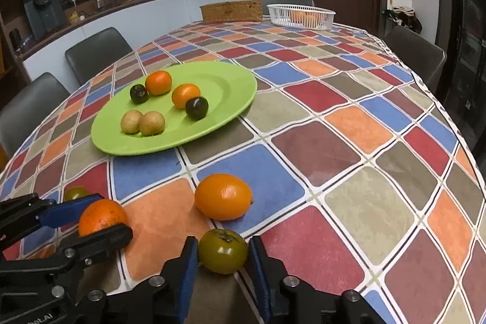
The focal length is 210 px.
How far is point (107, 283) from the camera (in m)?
0.12
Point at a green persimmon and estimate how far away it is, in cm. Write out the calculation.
Pixel: (223, 250)
Opposite edges: (219, 274), (226, 229)
Apparent size = sqrt((226 - 219)^2 + (274 - 229)^2) = 46 px
Physical size ≈ 2.5 cm
Depth = focal length * physical size / apparent size = 210 * 2.5 / 46 = 11.4 cm
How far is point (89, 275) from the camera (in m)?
0.13
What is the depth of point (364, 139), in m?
0.18
